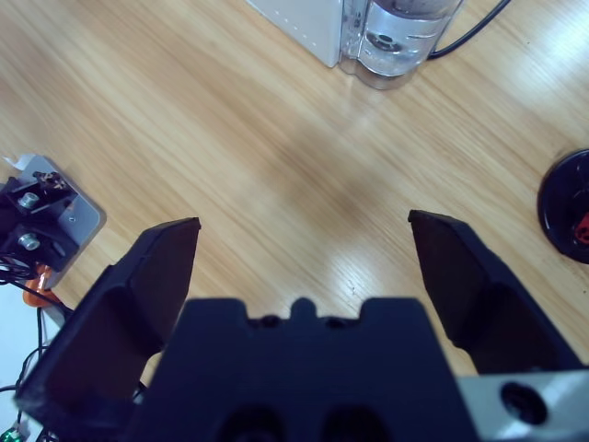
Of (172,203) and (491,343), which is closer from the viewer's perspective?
(491,343)

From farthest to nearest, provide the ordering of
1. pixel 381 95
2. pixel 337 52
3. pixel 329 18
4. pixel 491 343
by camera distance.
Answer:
pixel 381 95
pixel 337 52
pixel 329 18
pixel 491 343

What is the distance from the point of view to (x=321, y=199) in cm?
27.8

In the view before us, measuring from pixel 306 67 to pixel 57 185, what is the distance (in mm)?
279

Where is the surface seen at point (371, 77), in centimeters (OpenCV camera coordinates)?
(6.6, -14.9, 26.1)

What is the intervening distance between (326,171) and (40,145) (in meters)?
0.324

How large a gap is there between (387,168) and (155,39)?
11.17 inches

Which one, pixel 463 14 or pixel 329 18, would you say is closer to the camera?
pixel 329 18

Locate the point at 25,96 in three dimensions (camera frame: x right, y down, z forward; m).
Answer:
(-0.321, -0.160, 0.302)

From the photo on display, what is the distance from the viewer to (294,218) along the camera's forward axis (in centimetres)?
28.0

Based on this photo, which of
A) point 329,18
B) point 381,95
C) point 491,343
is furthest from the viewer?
point 381,95

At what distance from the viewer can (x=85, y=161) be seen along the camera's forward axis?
297mm

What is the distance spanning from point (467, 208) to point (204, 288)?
27.7 centimetres

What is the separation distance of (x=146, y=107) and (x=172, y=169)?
74 millimetres

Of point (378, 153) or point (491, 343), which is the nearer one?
point (491, 343)

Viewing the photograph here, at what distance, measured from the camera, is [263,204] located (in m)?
0.282

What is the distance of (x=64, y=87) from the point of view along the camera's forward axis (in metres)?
0.298

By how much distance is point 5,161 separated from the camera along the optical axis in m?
0.304

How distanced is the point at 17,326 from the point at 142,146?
0.851ft

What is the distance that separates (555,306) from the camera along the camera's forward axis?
0.261 meters

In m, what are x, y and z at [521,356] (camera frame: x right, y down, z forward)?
(0.056, 0.031, 0.069)

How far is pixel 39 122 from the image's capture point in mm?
301

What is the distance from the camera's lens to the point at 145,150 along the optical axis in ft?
0.956
